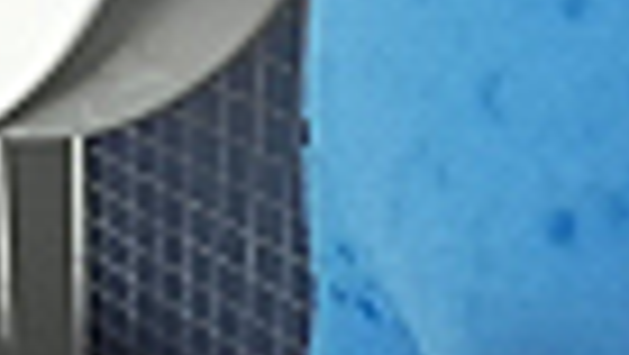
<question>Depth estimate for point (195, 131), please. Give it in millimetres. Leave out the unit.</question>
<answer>939</answer>
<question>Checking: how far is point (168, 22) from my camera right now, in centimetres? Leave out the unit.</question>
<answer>24.8</answer>
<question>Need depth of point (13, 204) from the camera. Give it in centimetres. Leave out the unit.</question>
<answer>108.9</answer>
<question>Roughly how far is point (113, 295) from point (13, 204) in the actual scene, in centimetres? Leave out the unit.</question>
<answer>18.3</answer>
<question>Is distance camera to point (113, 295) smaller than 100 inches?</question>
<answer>Yes</answer>
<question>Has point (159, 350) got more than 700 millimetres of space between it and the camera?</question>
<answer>Yes</answer>
